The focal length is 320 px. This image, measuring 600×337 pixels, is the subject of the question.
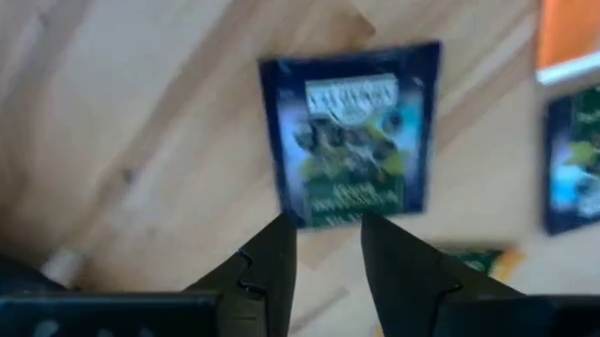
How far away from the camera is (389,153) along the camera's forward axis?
132 mm

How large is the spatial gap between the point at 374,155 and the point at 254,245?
0.239 ft

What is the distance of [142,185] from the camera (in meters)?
0.133

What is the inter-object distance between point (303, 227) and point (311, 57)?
0.242ft

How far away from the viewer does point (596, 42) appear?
115 mm

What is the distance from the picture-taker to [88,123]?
0.120 m

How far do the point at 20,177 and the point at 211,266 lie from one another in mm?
85

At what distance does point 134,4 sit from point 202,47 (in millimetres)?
23

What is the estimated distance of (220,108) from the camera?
120 millimetres

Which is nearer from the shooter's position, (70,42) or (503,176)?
(70,42)

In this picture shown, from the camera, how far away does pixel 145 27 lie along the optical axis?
0.349 ft

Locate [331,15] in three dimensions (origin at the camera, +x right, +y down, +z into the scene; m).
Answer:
(0.011, -0.051, 0.108)

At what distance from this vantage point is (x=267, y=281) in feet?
0.199

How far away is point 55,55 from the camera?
0.356 ft

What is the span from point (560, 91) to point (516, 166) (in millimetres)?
34

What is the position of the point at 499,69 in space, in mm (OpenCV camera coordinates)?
(75, -37, 119)

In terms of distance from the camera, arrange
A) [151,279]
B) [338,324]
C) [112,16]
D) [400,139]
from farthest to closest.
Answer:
1. [338,324]
2. [151,279]
3. [400,139]
4. [112,16]

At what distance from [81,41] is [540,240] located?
0.217 metres

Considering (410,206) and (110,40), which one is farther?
(410,206)

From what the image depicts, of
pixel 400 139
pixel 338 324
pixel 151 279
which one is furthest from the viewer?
pixel 338 324

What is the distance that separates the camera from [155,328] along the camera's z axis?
0.035 meters

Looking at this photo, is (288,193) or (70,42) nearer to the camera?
(70,42)

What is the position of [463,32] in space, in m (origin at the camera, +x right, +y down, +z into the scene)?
(0.058, -0.048, 0.113)
